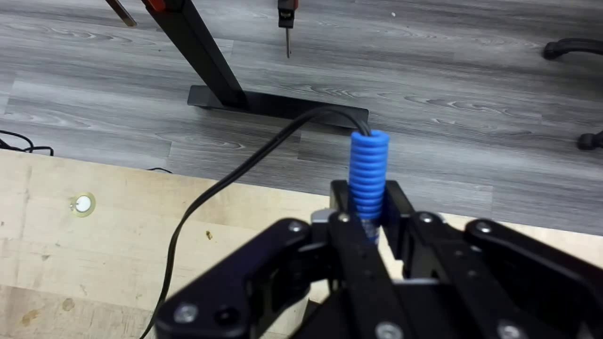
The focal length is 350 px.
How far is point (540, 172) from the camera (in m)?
1.255
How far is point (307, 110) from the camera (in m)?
1.262
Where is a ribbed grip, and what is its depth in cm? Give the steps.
Pixel: (369, 146)
Endpoints: (349, 183), (384, 186)
Size in the image = √((384 − 349)² + (186 − 183)²) = 35 px
Real size ≈ 1.6 cm
Depth = focal length × real size ÷ size in the image = 350 × 1.6 ÷ 35 = 16.0 cm
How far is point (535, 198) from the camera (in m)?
1.241
